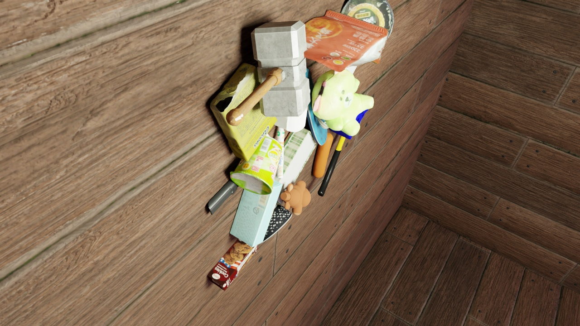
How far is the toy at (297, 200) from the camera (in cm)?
111.1
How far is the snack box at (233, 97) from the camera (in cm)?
82.5
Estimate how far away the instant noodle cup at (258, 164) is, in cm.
91.9
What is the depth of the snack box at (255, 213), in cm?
102.7
